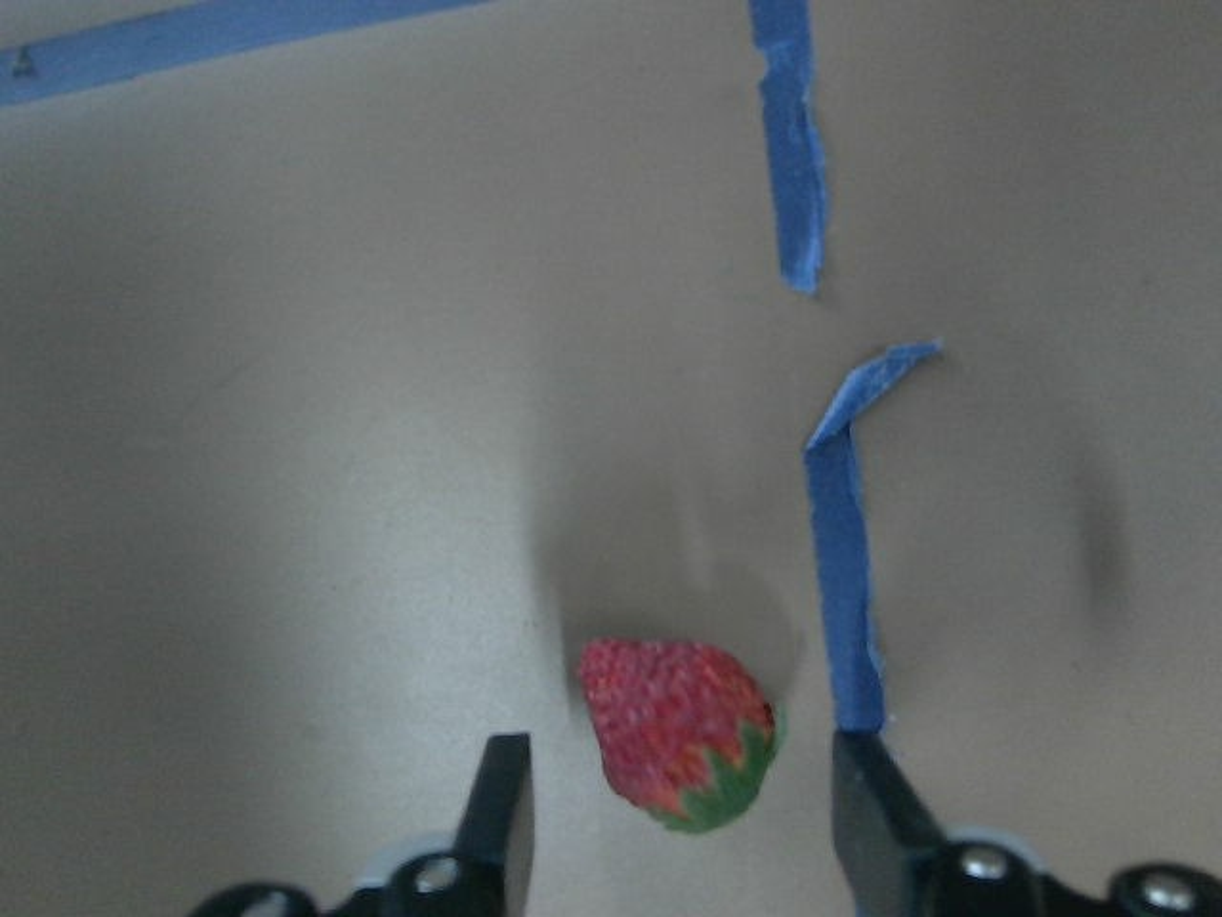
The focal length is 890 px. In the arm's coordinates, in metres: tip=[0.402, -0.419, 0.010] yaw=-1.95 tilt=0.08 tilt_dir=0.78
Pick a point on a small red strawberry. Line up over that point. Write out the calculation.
Small red strawberry: pixel (684, 725)
Spot straight below the gripper: (681, 780)
Error right in the picture ≈ 0.001 m
Error up in the picture ≈ 0.013 m
Picture right, in the arm's axes = (cos(yaw), sin(yaw)) = (cos(-1.95), sin(-1.95)) = (-0.370, -0.929)
Picture up, in the arm's axes = (-sin(yaw), cos(yaw)) = (0.929, -0.370)
Move = error right × picture right + error up × picture up = 0.001 × (-0.370, -0.929) + 0.013 × (0.929, -0.370) = (0.012, -0.006) m
Target = tip + move = (0.402, -0.419) + (0.012, -0.006) = (0.414, -0.425) m
Length of the move = √(0.012² + (-0.006)²) = 0.013 m
Lined up before the move (within 0.02 m)? 0.013 < 0.02, so yes
